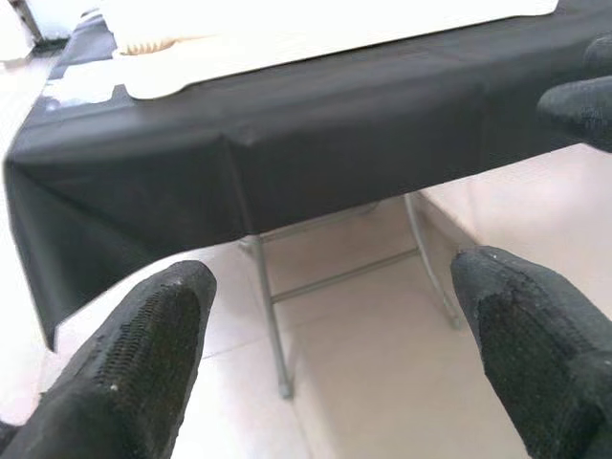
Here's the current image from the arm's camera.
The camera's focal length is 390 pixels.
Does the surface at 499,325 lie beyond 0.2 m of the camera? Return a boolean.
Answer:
false
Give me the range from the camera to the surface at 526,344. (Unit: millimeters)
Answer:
69 mm
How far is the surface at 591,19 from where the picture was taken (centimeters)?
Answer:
44.4 cm
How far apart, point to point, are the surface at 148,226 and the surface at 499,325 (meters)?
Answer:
0.347 m
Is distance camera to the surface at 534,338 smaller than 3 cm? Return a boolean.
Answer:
false
